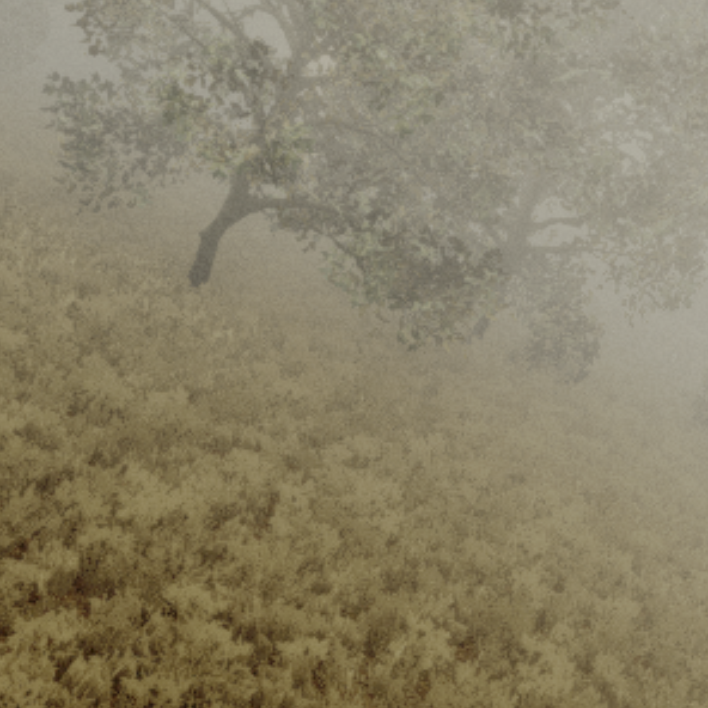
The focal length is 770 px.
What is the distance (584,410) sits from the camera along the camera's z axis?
21.1 metres

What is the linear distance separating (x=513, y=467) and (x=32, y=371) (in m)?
8.17

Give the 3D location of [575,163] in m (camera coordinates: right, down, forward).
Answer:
(5.47, -4.70, 17.99)

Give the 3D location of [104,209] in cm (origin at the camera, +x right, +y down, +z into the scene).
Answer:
(-653, -394, 2095)

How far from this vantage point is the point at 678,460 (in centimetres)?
1963

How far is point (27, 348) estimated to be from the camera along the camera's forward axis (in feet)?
35.5

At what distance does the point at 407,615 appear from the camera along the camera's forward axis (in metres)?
7.84

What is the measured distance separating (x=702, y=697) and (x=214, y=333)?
366 inches

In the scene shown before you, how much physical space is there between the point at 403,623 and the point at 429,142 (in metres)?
11.4

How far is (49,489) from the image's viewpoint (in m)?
8.63

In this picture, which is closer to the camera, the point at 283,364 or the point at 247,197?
the point at 283,364

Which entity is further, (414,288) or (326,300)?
(326,300)

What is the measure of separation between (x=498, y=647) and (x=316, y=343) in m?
9.59

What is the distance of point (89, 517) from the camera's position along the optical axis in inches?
304

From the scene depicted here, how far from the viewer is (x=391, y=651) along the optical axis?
7.73 metres

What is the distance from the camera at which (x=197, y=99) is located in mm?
13251

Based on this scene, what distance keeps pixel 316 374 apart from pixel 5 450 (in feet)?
19.3

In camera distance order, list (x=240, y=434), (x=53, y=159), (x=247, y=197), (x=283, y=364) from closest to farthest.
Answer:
(x=240, y=434)
(x=283, y=364)
(x=247, y=197)
(x=53, y=159)

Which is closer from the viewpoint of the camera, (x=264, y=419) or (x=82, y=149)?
(x=264, y=419)

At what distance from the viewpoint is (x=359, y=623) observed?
8033 mm

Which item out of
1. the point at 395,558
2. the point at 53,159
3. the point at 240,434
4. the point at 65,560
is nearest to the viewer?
the point at 65,560

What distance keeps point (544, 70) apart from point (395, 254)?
4.91 metres
